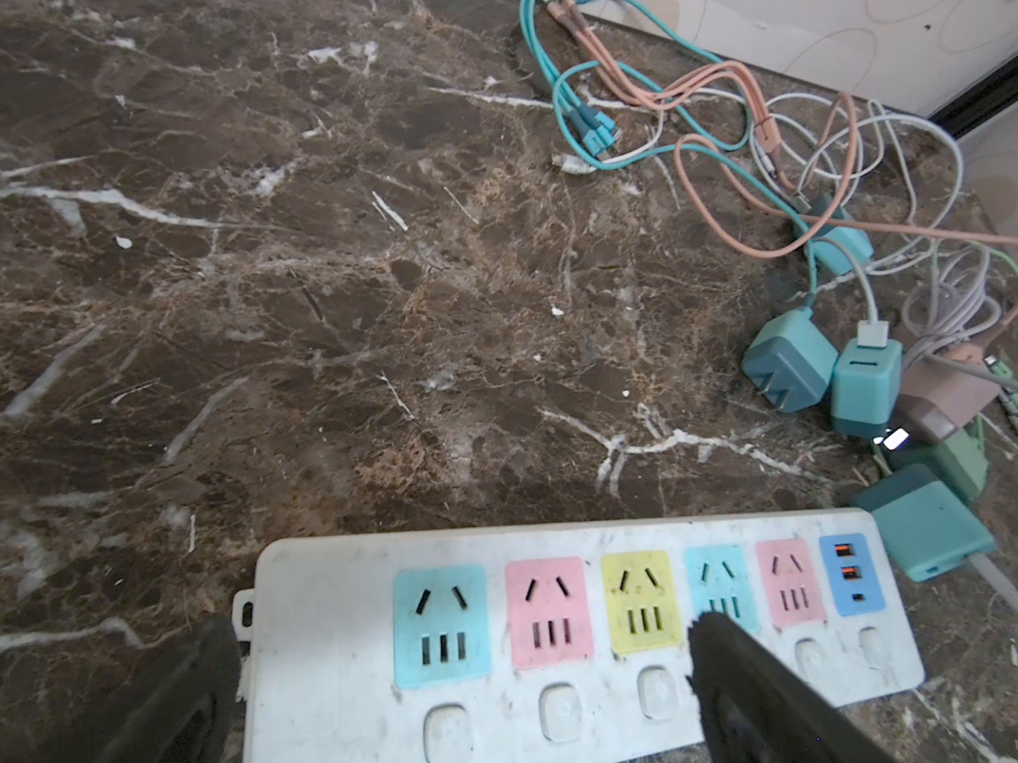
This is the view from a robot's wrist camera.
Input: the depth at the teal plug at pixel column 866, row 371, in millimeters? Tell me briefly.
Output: 263 millimetres from the camera.
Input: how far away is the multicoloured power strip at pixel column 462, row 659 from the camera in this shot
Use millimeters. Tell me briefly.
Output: Close to 157 millimetres.
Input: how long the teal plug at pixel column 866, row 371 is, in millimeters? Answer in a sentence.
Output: That's around 51 millimetres.
